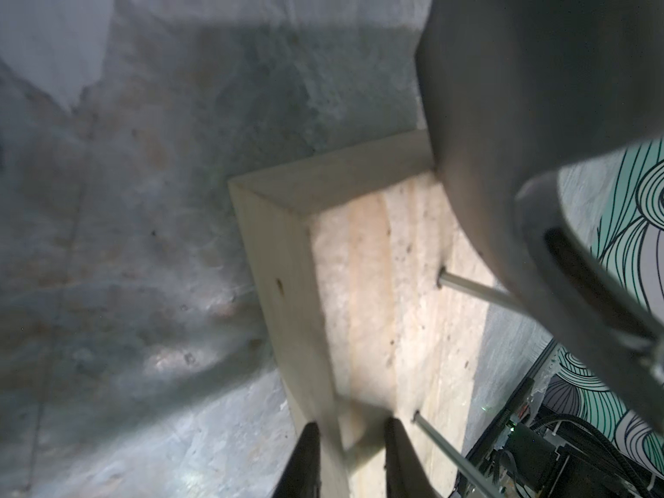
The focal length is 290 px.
Input: How far away from the fingertips is the wooden block, in centimeters?
Output: 6.9
